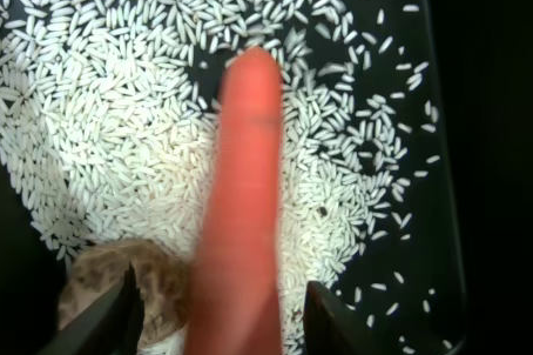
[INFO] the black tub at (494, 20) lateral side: right
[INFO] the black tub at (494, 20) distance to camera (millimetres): 130
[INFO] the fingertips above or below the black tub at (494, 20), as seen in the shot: below
